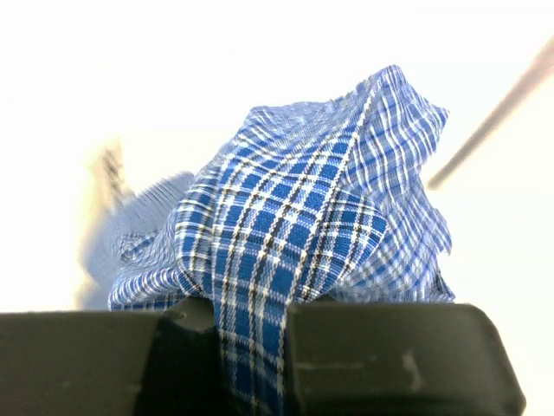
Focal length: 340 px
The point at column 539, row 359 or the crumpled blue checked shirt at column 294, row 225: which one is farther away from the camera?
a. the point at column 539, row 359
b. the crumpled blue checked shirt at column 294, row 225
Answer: a. the point at column 539, row 359
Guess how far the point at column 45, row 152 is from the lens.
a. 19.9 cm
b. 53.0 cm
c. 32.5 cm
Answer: b. 53.0 cm
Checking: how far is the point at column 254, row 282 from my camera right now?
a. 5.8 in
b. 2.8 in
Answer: b. 2.8 in
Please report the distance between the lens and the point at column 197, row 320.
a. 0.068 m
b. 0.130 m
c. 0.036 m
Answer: a. 0.068 m
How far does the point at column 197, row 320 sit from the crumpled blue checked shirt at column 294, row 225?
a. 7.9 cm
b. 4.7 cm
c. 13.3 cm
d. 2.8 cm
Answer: d. 2.8 cm
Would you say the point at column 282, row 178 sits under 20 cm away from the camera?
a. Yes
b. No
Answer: a. Yes
